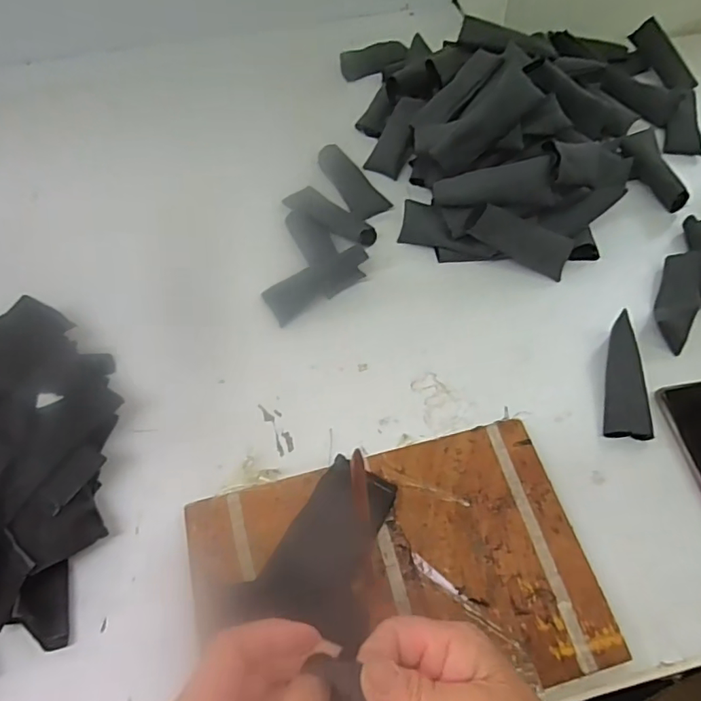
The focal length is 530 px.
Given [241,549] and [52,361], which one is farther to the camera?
[52,361]

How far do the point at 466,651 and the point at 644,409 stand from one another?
284mm

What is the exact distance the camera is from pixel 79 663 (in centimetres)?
35.9

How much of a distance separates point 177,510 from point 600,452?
33.8 cm

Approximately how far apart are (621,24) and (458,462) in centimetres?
79.9

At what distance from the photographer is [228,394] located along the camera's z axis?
467 mm

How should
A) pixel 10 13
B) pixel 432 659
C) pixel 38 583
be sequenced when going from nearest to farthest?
1. pixel 432 659
2. pixel 38 583
3. pixel 10 13

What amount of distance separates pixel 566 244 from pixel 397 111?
25.0cm

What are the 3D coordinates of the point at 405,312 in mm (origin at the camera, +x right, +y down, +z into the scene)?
(52, -36, 507)

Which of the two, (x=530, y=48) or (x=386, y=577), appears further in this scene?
(x=530, y=48)

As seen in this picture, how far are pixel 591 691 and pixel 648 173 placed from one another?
0.501 m

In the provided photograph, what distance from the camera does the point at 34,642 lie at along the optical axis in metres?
0.357

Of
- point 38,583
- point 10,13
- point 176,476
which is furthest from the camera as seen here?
point 10,13

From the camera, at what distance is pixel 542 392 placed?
461 millimetres

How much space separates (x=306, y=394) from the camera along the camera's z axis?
1.530 feet

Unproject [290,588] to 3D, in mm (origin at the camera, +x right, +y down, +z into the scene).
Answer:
(-41, 163, 366)

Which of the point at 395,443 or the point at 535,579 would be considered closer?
the point at 535,579

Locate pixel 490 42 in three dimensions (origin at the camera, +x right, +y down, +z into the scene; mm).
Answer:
(144, -317, 551)

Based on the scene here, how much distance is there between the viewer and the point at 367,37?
2.570 ft

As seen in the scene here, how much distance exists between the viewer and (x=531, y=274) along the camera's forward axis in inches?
20.92

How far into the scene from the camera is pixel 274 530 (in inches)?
15.40

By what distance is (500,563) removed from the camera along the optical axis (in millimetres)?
378

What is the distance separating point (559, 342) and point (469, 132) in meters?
0.215
